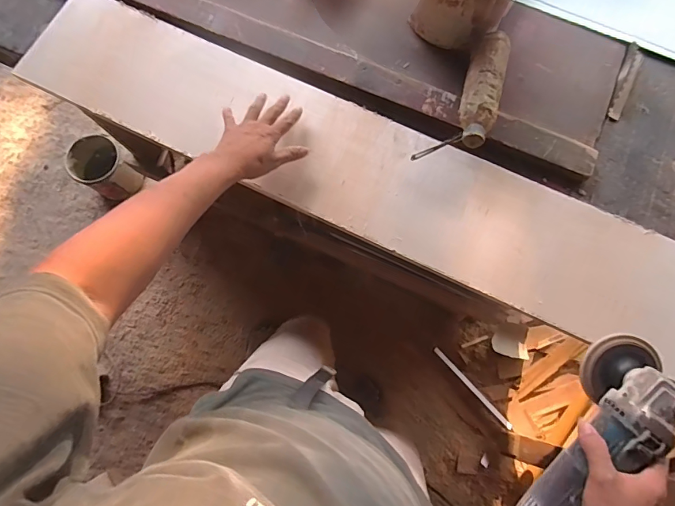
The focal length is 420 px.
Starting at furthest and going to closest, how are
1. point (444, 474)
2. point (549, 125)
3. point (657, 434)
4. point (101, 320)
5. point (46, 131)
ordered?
point (46, 131), point (444, 474), point (549, 125), point (657, 434), point (101, 320)

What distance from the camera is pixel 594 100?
0.692 meters

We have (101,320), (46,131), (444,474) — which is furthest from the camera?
(46,131)

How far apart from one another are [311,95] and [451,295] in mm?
868

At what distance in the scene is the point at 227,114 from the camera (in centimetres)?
64.8

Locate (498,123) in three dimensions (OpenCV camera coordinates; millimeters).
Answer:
(264, -213, 659)

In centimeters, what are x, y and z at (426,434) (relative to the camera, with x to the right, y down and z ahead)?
(30.2, 60.5, 142.5)

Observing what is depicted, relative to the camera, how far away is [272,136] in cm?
60.6

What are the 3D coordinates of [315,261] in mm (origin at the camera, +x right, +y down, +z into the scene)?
(-71, 25, 1420)

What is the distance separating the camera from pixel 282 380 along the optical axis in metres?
0.596

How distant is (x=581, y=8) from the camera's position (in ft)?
2.428

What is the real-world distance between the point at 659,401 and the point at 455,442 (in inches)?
42.10

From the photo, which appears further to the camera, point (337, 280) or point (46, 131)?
point (46, 131)

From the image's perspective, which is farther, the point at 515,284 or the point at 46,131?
the point at 46,131

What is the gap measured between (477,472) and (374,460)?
1.212 meters

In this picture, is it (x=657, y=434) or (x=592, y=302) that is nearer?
(x=657, y=434)

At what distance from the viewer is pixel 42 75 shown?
2.344 ft

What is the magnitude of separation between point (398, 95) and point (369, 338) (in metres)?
0.961

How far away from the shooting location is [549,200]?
641 millimetres

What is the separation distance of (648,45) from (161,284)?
60.92 inches

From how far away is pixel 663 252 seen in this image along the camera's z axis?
2.047ft

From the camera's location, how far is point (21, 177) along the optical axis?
1.704 m

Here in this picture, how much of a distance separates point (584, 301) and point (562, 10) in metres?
0.546
